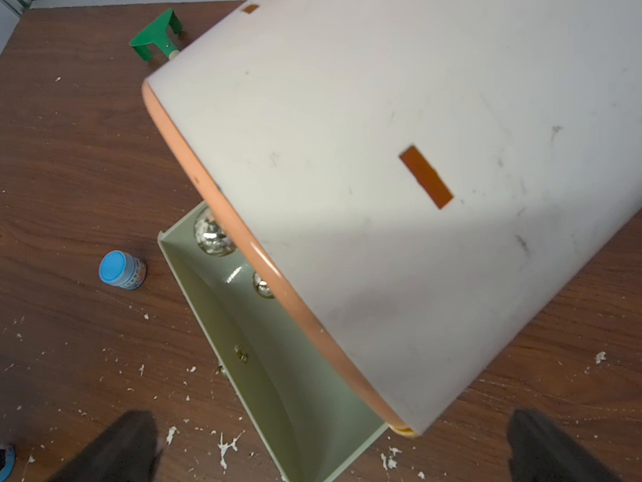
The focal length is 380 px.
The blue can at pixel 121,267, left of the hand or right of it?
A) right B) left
B) left
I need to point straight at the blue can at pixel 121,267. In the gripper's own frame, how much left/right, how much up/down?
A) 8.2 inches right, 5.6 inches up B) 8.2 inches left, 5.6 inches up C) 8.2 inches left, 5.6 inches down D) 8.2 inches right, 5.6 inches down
C) 8.2 inches left, 5.6 inches down
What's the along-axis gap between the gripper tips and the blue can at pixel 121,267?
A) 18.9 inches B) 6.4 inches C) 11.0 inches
C) 11.0 inches
